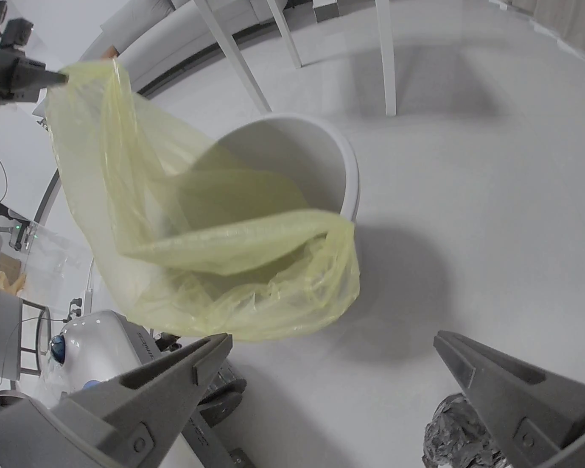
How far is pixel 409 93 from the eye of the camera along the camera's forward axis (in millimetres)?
475

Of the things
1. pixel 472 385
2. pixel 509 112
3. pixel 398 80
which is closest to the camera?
pixel 472 385

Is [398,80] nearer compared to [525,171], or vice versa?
[525,171]

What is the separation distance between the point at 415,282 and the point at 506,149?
37.4 centimetres

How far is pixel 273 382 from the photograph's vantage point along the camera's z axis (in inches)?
13.86

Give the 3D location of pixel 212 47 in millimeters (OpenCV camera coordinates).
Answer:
(-604, -1261, 1195)

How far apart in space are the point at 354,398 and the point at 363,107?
0.651 meters

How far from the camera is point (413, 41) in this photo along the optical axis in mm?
572

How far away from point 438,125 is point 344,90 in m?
0.306

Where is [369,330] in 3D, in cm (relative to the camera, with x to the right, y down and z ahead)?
(12.1, 15.8, 32.3)

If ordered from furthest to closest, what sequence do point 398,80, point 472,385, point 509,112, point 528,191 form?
1. point 398,80
2. point 509,112
3. point 528,191
4. point 472,385

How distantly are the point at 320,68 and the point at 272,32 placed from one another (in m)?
0.855

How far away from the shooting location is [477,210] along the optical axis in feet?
1.018

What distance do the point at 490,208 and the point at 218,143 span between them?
465mm

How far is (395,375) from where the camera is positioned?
28.0 centimetres

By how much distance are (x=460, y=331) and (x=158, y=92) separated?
2.169 meters

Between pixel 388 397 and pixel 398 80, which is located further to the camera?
pixel 398 80

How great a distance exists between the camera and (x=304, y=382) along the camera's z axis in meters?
0.331

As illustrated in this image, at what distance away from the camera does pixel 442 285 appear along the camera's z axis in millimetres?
299

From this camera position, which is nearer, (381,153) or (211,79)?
(381,153)

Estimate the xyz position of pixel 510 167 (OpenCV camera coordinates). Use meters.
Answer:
(0.445, -0.138, 0.301)

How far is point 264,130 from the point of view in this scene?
0.832 feet

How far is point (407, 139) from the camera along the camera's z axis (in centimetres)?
42.5
